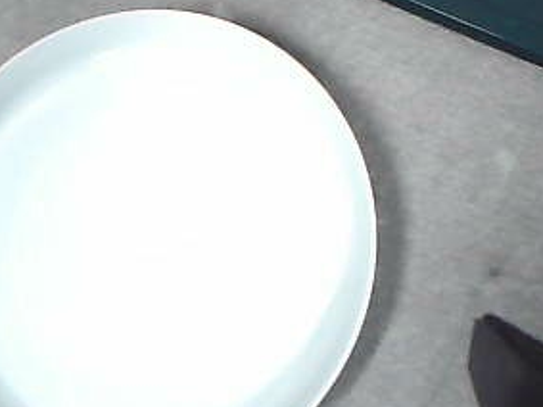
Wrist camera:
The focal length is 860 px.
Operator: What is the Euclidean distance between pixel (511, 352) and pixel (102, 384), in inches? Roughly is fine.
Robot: Around 9 inches.
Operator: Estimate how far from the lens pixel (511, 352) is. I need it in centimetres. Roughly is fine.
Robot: 12 centimetres or so.
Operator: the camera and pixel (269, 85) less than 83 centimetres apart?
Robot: yep
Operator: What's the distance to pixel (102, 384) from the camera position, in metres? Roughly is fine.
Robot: Estimated at 0.33 metres.
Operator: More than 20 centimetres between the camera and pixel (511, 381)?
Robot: nope
